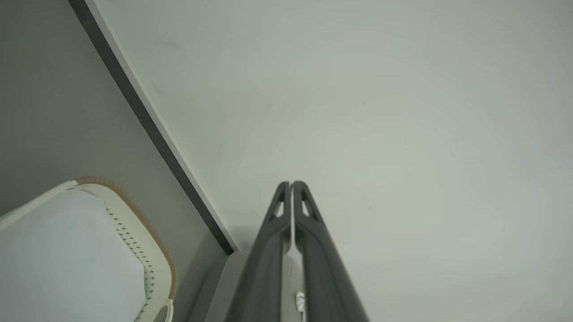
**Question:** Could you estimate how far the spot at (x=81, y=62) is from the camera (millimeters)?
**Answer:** Roughly 485 millimeters

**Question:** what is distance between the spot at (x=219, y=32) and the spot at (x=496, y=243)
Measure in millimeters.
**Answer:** Roughly 1121 millimeters

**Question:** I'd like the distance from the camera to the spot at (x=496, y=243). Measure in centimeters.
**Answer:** Roughly 76 centimeters

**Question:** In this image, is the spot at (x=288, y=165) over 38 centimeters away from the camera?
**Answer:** Yes

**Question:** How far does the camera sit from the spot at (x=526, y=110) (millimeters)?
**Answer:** Roughly 516 millimeters

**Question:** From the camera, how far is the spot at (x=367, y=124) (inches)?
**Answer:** Roughly 23 inches

